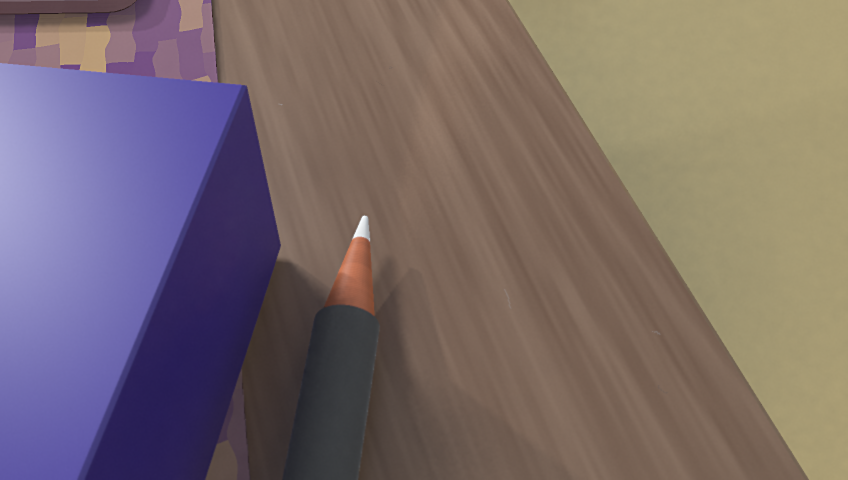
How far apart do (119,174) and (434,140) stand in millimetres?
116

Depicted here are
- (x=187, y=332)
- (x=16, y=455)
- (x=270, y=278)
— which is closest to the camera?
(x=16, y=455)

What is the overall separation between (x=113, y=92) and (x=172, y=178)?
1.29 inches

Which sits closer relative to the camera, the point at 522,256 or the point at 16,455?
the point at 16,455

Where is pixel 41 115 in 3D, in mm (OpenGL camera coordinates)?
(-85, 28, -206)

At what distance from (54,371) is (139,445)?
0.070 feet

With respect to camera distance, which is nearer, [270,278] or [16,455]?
[16,455]

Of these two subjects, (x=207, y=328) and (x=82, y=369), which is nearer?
(x=82, y=369)

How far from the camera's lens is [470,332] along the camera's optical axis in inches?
9.50

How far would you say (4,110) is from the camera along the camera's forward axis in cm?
20.8

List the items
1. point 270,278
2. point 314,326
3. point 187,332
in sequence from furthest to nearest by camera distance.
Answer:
point 270,278
point 314,326
point 187,332

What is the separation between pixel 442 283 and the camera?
25.2 centimetres

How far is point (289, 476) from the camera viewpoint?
20.1 centimetres

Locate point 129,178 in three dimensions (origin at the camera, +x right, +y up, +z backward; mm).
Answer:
(-61, 13, -193)

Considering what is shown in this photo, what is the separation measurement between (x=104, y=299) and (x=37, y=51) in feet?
0.58

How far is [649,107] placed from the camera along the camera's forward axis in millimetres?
1676

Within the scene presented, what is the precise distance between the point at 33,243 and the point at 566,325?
13.1 cm

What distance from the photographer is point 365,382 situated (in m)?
0.22

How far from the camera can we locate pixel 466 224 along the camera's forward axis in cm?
26.5

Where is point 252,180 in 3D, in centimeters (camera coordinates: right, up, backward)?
(-4.2, 1.4, -22.5)

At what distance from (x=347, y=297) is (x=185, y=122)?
59 millimetres

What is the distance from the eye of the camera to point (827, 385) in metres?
1.30

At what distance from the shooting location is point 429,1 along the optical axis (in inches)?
13.10
